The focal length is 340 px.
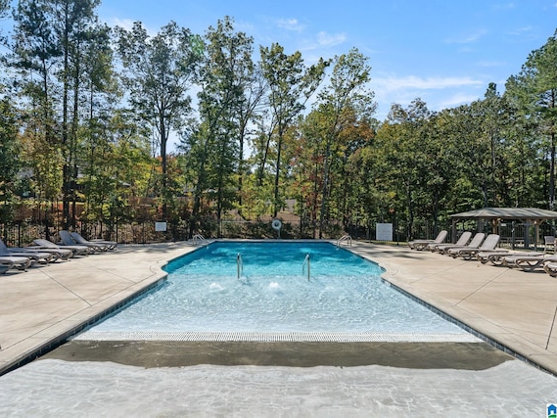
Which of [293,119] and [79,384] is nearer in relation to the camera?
[79,384]

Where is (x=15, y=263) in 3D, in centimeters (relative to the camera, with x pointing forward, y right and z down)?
(848, -667, 139)

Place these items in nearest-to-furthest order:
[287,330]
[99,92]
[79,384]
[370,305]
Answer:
[79,384]
[287,330]
[370,305]
[99,92]

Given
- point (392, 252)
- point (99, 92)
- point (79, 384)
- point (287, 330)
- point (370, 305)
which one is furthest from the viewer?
point (99, 92)

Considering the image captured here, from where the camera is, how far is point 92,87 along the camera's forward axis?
17774mm

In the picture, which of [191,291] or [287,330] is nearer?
[287,330]

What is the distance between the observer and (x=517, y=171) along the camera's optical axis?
27.1 metres

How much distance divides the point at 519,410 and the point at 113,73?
71.0ft

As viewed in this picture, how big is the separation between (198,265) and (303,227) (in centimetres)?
1145

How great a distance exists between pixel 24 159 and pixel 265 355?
50.2 ft

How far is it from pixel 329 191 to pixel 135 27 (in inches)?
680

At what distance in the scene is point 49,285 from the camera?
7.10m

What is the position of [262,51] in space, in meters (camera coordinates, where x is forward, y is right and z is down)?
(22.78, -1.06, -10.53)

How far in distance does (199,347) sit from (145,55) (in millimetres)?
20606

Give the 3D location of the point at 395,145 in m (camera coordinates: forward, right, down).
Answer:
(22.40, 7.62, -4.14)

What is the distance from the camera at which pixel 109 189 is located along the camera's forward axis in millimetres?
17643

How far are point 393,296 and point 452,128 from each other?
64.4 ft

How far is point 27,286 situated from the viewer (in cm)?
699

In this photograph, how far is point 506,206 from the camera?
90.2 feet

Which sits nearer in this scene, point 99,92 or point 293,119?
point 99,92

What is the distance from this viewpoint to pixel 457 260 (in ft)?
39.6

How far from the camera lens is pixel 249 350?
4.09m

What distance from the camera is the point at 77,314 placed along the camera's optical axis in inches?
199
